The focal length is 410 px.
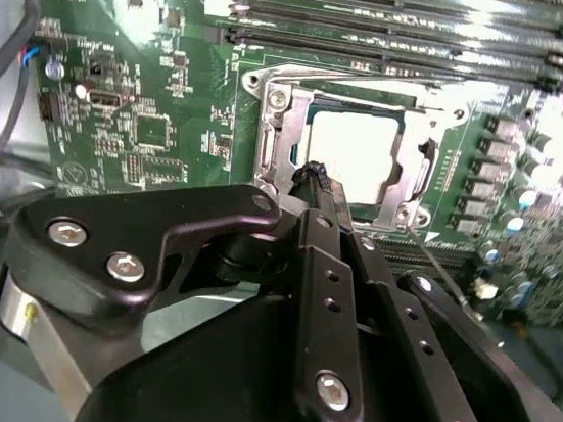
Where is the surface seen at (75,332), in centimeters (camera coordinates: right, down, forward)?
(-3.6, 2.1, 7.0)

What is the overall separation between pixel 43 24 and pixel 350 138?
14.2cm

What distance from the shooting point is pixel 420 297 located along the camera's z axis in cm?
11.4

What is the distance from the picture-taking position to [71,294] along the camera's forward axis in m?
0.07

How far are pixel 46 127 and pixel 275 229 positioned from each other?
14.5 cm

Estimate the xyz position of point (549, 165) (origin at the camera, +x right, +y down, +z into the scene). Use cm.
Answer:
(13.2, -2.3, 19.6)

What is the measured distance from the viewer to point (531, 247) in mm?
219

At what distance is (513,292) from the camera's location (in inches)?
8.94

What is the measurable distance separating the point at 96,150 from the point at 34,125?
4.1 cm

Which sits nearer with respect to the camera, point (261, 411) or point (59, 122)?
point (261, 411)

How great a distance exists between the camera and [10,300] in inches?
2.98

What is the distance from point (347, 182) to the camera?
19.5cm

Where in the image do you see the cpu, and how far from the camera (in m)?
(357,156), 0.188 m

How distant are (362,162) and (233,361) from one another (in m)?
0.14

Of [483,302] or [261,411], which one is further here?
[483,302]

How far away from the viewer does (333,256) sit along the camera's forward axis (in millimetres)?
106

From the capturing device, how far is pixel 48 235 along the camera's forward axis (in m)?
0.07

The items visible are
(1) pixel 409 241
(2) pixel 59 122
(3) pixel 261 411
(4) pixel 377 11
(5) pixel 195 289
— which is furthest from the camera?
(1) pixel 409 241
